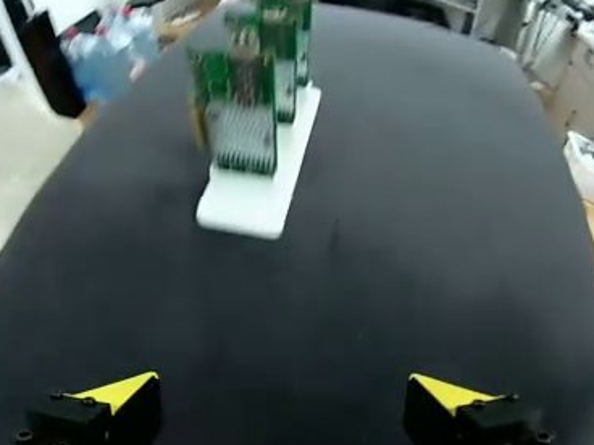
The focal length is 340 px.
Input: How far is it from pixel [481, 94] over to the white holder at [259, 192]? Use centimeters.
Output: 41.4 cm.
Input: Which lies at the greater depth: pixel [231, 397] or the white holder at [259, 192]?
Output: The white holder at [259, 192].
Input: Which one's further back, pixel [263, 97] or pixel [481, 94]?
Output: Pixel [481, 94].
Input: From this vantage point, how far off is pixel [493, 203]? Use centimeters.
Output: 32.8 cm.
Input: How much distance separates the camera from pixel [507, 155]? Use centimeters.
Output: 38.1 cm.
